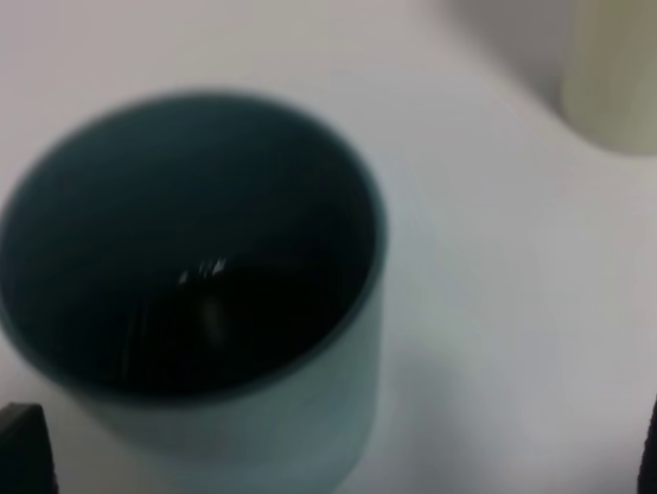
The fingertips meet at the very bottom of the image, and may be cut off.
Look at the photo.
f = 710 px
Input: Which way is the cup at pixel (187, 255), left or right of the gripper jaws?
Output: left
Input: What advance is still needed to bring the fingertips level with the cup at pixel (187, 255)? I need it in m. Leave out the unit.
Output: 0.087
